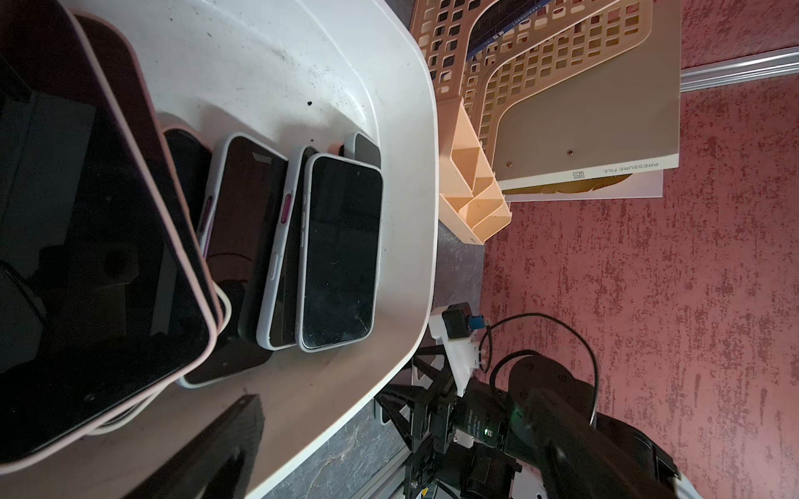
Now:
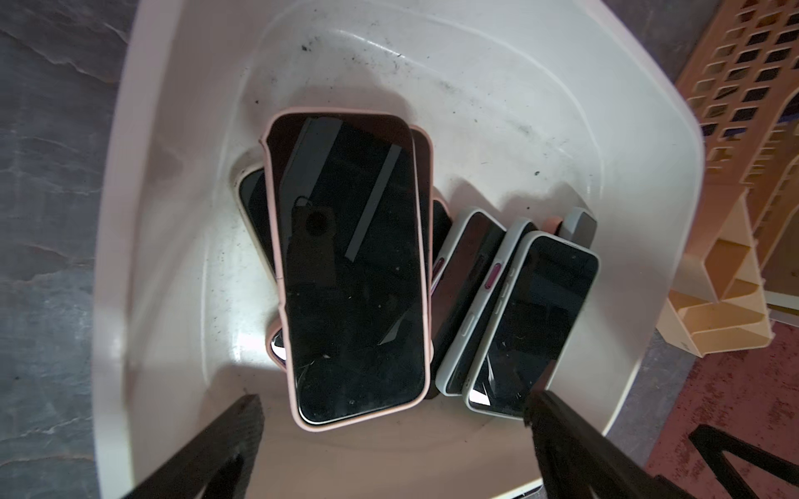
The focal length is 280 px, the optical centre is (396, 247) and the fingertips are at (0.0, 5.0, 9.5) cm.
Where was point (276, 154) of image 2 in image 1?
out of view
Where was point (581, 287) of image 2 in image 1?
[375, 202]
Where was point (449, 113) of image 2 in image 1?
[164, 20]
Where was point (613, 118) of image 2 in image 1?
[355, 38]
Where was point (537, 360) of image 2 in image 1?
[358, 279]
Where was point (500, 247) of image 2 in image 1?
[286, 177]
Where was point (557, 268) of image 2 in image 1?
[348, 188]
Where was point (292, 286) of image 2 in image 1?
out of view
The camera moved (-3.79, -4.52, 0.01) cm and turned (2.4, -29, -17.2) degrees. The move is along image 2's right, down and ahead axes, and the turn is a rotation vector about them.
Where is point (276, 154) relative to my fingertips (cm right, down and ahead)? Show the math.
Same point in image 1: out of view, so can't triangulate
Depth by eye ≈ 12.8 cm
Right of the camera ≈ -5.5 cm
Down from the camera ≈ -4.0 cm
From the fingertips = (right, down, depth) − fingertips = (-5.5, -4.0, 12.8) − (0.0, 5.0, 9.5) = (-5.5, -9.0, 3.3) cm
Between the fingers? no
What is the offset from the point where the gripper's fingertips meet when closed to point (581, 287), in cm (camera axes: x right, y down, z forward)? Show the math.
Same point in image 1: (375, 202)
Lens distortion: small, but non-square pixels can throw off triangulation
Depth by eye ≈ 23.2 cm
Right of the camera = (x − centre x) × depth / focal length = (581 − 396) × 23.2 / 280 = 15.3 cm
Down from the camera = (y − centre y) × depth / focal length = (287 − 247) × 23.2 / 280 = 3.3 cm
From the fingertips = (right, down, depth) − fingertips = (15.3, 3.3, 23.2) − (0.0, 5.0, 9.5) = (15.3, -1.7, 13.7) cm
Between the fingers? no
